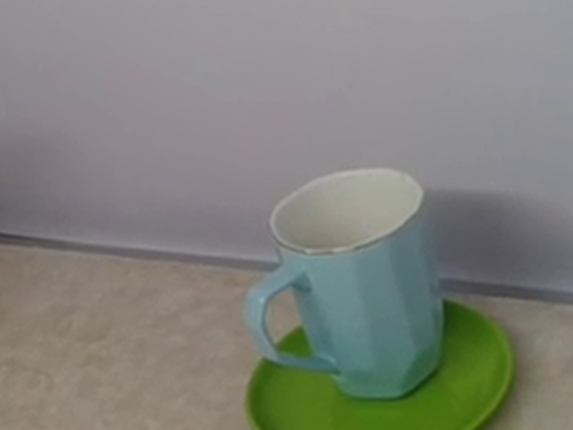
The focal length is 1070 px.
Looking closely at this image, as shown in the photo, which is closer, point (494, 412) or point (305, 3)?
point (494, 412)

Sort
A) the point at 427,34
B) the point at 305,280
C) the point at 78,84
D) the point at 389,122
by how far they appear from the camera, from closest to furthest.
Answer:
the point at 305,280 < the point at 427,34 < the point at 389,122 < the point at 78,84

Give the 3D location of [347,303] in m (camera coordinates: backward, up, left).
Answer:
(-0.543, -0.045, -0.031)

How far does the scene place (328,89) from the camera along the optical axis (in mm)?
684

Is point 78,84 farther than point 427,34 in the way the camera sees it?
Yes

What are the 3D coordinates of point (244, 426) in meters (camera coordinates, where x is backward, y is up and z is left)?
(-0.608, -0.122, 0.024)

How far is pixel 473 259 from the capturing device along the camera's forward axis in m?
0.70

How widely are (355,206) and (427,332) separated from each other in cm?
8.0

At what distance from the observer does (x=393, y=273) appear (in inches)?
21.22

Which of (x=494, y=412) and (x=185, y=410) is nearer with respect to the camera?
(x=494, y=412)

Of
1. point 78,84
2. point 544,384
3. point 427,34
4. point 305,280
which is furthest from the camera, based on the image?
point 78,84

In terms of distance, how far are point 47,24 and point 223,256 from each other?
21.7cm

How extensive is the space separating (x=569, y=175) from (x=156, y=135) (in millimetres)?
309

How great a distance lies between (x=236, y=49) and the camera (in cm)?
70.4

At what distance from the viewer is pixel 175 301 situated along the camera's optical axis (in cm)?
74.8

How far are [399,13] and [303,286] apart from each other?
7.27 inches

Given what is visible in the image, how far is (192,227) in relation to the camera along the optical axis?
0.82 m

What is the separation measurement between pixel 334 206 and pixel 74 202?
35.1 centimetres

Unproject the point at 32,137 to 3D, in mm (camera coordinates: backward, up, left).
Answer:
(-860, 65, 206)

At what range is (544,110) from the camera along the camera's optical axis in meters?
0.61

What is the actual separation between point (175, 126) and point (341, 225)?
0.22 metres

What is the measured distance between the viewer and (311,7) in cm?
65.7

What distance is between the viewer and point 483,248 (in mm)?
690
